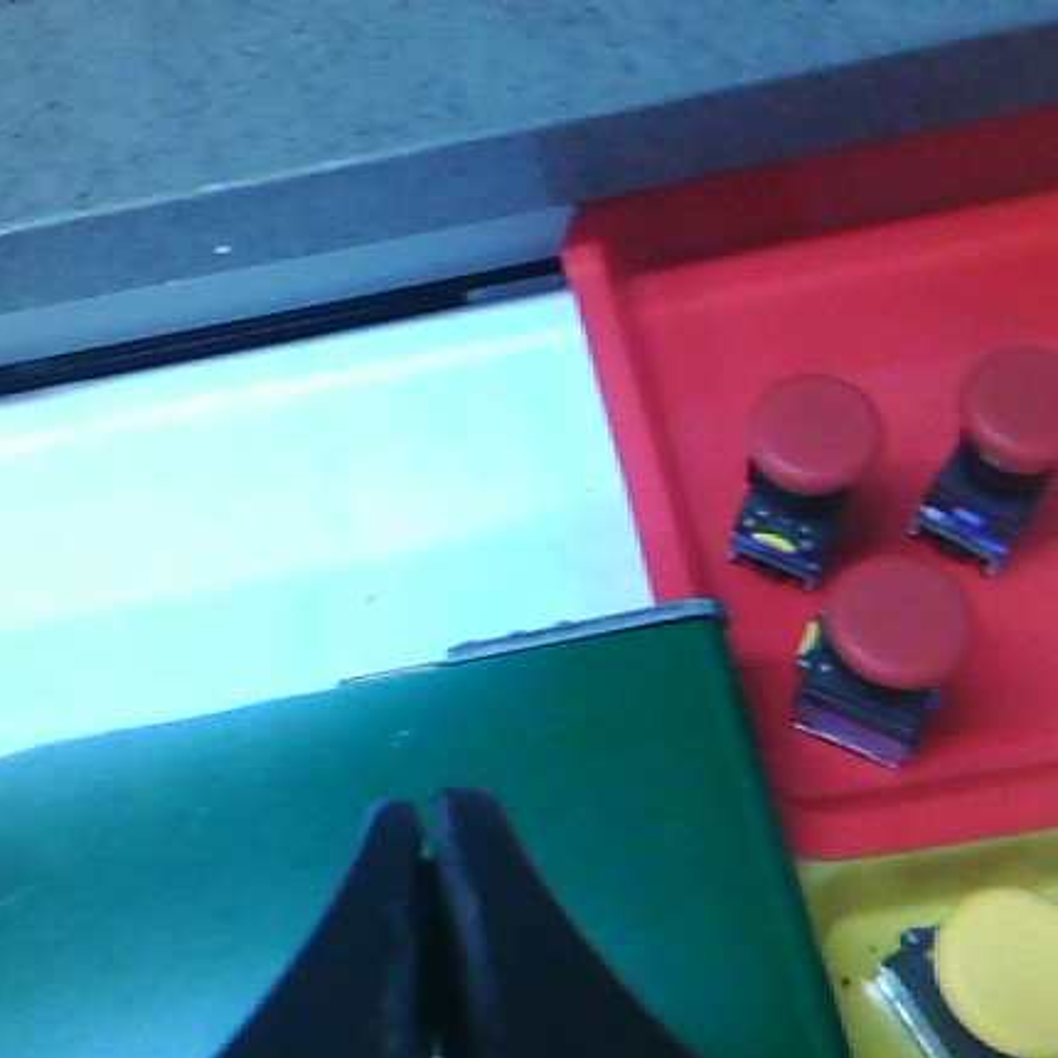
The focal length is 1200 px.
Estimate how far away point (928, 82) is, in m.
0.390
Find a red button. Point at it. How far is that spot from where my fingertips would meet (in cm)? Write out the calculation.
Where the fingertips would meet: pixel (444, 891), depth ≈ 11.7 cm
Red button: pixel (813, 424), depth ≈ 34.7 cm
Ahead = object depth − fingertip depth = 34.7 − 11.7 = 23.0 cm
Right of the fingertips ≈ 10.7 cm
Down from the fingertips ≈ -7.2 cm
Total distance = √(ahead² + right² + down²) = √(23.0² + 10.7² + (-7.2)²) = 26.4 cm
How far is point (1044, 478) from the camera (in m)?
0.353
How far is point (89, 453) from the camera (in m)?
0.473
